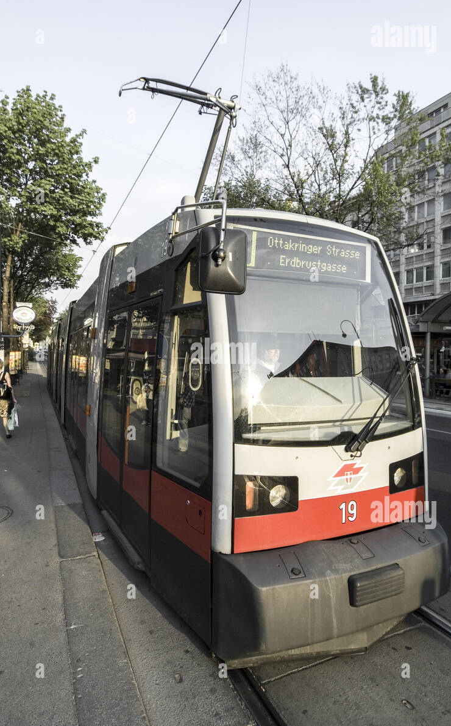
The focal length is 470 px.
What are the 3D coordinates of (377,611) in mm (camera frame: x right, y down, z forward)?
(865, 1411, 2633)

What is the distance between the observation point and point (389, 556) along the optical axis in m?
2.74

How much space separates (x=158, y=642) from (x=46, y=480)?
15.0 ft

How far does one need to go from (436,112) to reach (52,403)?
40.4 m

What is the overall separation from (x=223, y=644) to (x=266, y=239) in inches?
94.0

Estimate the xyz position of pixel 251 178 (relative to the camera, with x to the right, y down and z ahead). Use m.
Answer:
(1.19, -8.44, 22.12)

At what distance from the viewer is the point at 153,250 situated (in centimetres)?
388

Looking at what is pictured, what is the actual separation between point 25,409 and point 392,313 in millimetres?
14736

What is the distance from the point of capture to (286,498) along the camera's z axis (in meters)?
2.69

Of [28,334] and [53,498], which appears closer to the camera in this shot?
[53,498]

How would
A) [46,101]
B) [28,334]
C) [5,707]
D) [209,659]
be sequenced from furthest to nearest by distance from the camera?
[28,334] > [46,101] > [209,659] > [5,707]

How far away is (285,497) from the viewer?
269 cm

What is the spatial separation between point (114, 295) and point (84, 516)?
2581 millimetres

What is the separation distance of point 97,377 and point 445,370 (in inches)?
1000

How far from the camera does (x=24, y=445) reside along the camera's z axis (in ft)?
31.6

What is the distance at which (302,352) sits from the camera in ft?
9.78

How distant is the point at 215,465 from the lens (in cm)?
263

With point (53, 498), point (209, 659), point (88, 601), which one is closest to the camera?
point (209, 659)

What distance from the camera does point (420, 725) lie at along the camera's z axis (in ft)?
7.69

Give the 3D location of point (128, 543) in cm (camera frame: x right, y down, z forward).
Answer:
(-87, 162, 417)

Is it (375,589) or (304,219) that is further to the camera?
(304,219)

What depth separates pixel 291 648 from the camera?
248cm
